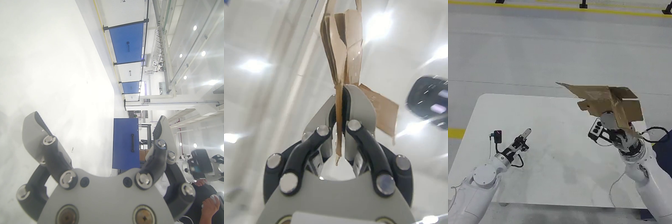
Input: is the point at 319,84 behind the carton located at 342,45 depth-wise
(Y/N)
Output: Y.
Input: Report the depth difference of the point at 297,104 with respect to the point at 426,139.
Output: Roughly 4ft.
Input: Need depth of the point at 322,80 from the camera.
Output: Roughly 14ft.
Input: The point at 258,16 vs the point at 442,112: is the first one farther from the camera? (Y/N)
Output: Y.
